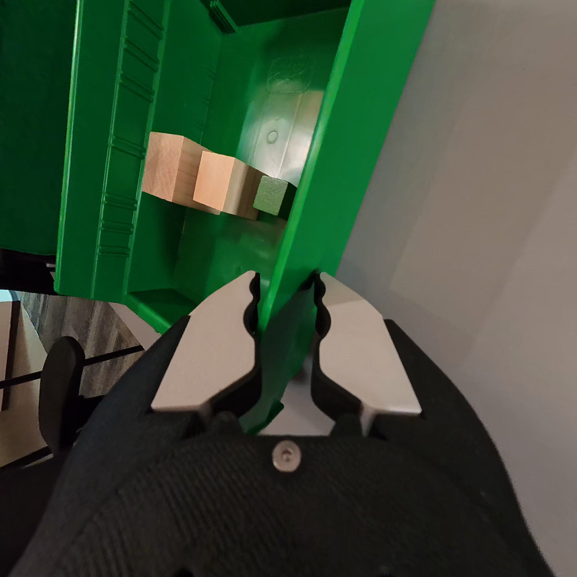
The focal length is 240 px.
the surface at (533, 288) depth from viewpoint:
13 centimetres
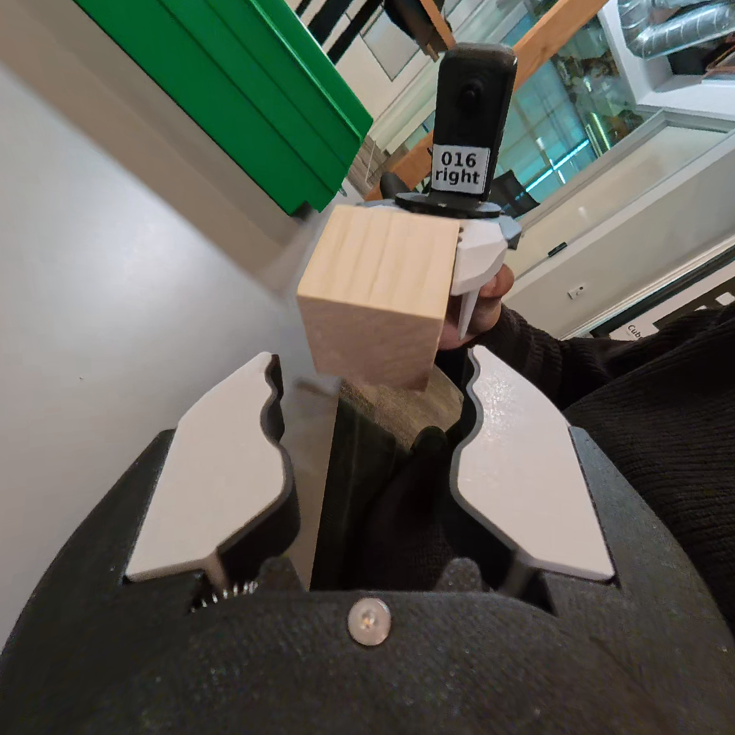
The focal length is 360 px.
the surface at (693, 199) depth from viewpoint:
246 centimetres
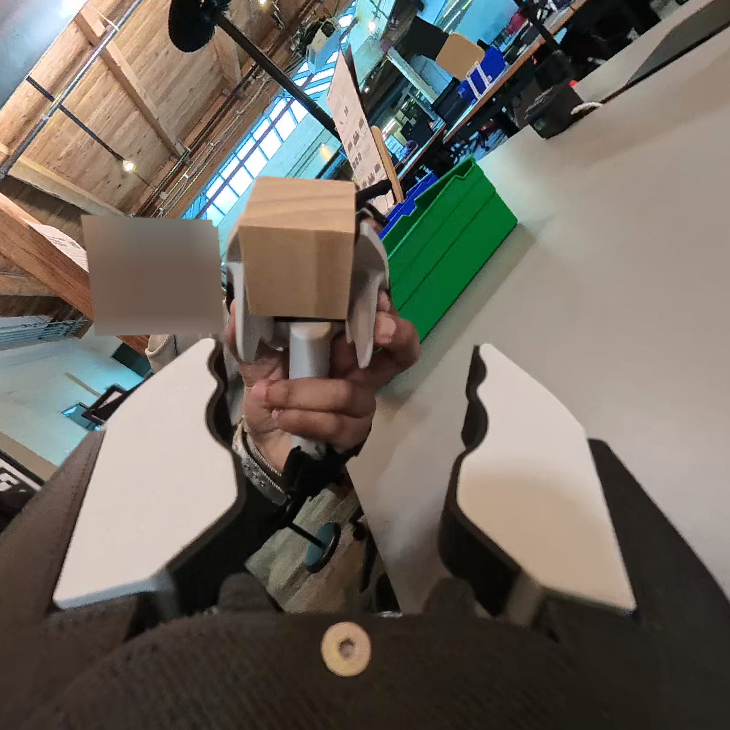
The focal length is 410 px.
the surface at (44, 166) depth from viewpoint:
385 centimetres
